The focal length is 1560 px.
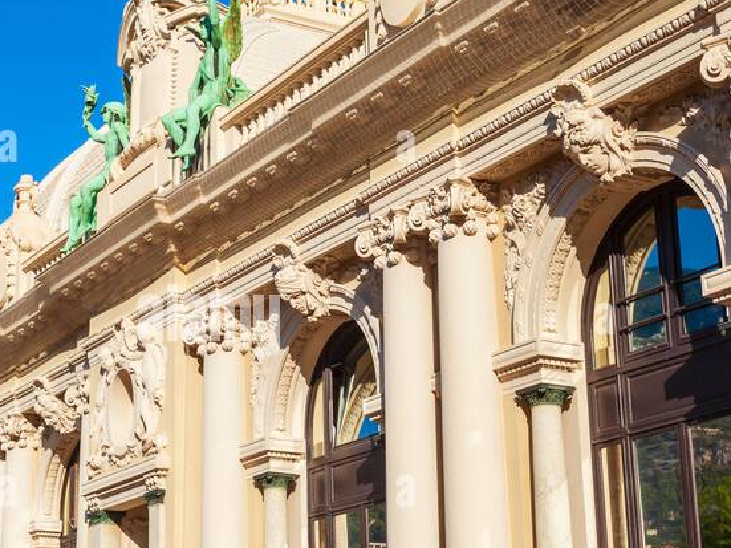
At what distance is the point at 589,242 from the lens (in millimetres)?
17236

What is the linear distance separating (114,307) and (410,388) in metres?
7.87

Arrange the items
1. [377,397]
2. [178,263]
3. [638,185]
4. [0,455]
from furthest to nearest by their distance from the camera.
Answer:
[0,455] → [178,263] → [377,397] → [638,185]

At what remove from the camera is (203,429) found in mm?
21861

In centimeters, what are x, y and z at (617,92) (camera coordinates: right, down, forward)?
(252, -182, 1623)

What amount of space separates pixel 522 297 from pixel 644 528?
289cm

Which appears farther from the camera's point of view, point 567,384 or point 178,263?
point 178,263

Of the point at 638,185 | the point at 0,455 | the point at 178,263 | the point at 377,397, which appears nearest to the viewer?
the point at 638,185

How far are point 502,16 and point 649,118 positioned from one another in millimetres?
2060

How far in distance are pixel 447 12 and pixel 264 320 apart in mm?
5712

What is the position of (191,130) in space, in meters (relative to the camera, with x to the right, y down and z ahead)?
(-2.58, -2.12, 23.17)

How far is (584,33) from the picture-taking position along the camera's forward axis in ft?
55.0

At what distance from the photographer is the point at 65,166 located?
36117 mm

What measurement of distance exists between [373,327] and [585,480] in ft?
12.9

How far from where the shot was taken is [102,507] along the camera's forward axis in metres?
23.5

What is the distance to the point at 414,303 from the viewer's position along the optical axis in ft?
60.4

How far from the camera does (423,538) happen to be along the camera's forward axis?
17.6m

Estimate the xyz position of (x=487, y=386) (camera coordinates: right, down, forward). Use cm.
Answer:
(133, 124, 1725)

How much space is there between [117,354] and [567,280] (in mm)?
8973

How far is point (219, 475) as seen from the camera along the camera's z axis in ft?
69.9

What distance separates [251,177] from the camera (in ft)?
69.1

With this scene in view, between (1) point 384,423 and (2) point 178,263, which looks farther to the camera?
(2) point 178,263

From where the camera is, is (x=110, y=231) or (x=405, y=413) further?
(x=110, y=231)
